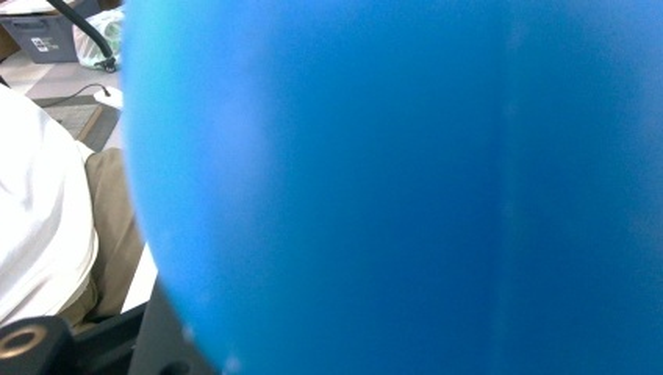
the point at (93, 260) camera depth:
12.3 inches.
viewer distance to the point at (89, 52):
64.6 inches.
farther target (the point at (22, 125), the point at (83, 69)):
The point at (83, 69).
nearest to cam (the point at (64, 280)|the point at (111, 171)):
The point at (64, 280).
camera-to-point at (77, 297) distance:
11.9 inches.
the point at (89, 52) ↔ the point at (77, 297) distance:
71.1 inches.
